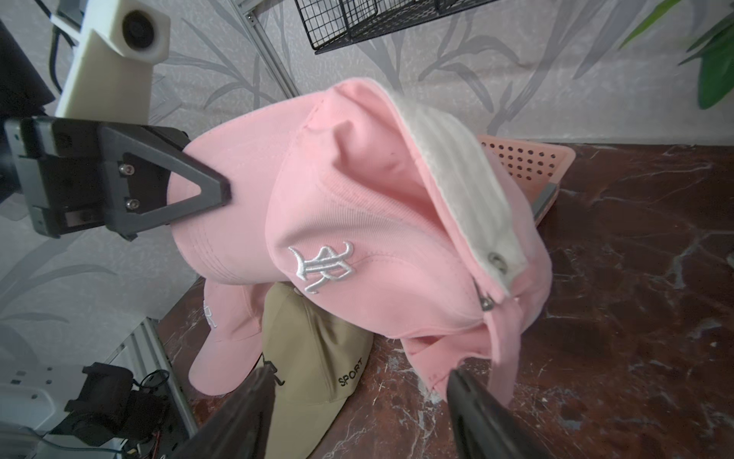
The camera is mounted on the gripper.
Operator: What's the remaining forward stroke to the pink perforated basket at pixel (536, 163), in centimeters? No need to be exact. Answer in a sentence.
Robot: The along-axis distance from the fingertips to the pink perforated basket at pixel (536, 163) works out to 33 centimeters.
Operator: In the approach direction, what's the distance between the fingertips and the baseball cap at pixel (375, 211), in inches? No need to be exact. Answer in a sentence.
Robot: The axial distance from the jaws to the baseball cap at pixel (375, 211) is 2 inches.
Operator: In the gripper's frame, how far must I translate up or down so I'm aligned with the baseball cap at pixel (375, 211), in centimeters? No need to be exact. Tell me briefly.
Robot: It's 4 centimeters up in the gripper's frame.
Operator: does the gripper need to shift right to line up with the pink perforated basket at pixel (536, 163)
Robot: yes
